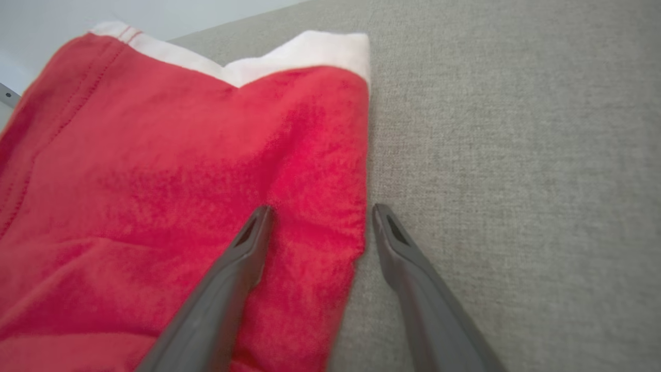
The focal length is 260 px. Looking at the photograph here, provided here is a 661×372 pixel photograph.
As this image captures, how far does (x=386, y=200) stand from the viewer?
0.10m

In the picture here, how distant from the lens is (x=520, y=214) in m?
0.08

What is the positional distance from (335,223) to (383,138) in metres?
0.05

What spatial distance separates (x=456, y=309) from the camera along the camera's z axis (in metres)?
0.07

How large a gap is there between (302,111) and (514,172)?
0.08m

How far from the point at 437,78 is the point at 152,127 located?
138mm

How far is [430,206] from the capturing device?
92 mm

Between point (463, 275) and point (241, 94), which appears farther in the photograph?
point (241, 94)

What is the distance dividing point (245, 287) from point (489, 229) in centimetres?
8.0

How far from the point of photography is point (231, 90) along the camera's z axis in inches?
4.78

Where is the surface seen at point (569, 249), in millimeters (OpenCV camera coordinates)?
(69, 13, 72)

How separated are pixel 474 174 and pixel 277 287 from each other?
0.268 ft

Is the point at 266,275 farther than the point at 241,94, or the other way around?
the point at 241,94

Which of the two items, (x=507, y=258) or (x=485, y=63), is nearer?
(x=507, y=258)

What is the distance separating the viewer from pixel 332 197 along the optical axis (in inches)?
3.73

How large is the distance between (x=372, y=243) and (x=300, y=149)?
4.6cm

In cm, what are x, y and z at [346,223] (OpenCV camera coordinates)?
(0.5, 0.7, 9.2)

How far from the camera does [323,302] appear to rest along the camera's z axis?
83mm

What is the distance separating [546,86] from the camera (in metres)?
0.10

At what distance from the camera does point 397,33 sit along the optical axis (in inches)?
6.00

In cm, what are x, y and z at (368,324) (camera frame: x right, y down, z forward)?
(1.2, 3.8, 8.1)
